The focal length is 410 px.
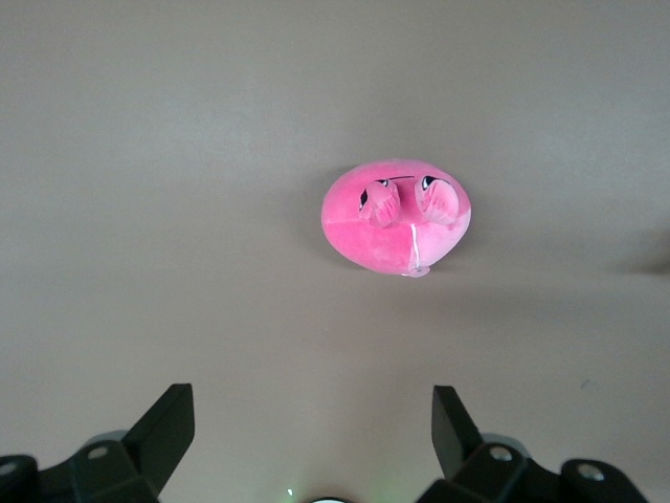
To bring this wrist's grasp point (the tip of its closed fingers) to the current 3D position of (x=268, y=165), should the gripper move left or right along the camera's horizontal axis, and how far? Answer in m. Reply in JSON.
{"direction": "left", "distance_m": 0.093}

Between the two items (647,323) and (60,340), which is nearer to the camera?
(647,323)

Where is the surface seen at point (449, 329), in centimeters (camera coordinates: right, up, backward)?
(17.2, -11.3, -62.6)

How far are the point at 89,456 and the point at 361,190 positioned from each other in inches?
15.31

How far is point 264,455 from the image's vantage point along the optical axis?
685 millimetres

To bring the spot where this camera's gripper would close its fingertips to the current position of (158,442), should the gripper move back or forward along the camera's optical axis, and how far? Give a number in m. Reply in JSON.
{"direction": "back", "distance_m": 0.040}

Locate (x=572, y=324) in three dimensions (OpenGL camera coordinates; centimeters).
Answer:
(35.5, -10.4, -61.2)

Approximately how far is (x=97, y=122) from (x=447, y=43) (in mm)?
521

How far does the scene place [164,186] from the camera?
24.19 inches

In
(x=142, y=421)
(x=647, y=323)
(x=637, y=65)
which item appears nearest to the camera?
(x=142, y=421)

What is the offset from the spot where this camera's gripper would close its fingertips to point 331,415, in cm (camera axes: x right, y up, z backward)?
(-0.1, -19.9, -50.0)

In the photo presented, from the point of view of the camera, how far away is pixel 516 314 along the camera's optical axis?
2.018 ft

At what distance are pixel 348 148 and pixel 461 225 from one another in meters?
0.20

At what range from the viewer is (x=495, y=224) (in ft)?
1.95

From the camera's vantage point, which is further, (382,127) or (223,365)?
(223,365)

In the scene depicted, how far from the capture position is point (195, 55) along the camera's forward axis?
578mm

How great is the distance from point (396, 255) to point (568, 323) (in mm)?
326

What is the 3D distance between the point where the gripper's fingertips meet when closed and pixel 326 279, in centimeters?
46.1

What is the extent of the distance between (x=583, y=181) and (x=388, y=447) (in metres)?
0.51

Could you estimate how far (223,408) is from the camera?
2.213 ft

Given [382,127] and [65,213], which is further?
[65,213]

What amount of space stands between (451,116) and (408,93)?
69 mm

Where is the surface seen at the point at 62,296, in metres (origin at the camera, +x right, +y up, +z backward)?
(-0.451, -0.065, -0.657)

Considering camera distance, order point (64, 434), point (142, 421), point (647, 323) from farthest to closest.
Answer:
1. point (64, 434)
2. point (647, 323)
3. point (142, 421)

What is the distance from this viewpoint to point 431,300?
2.033 feet

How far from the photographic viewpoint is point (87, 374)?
680 millimetres

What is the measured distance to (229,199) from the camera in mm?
612
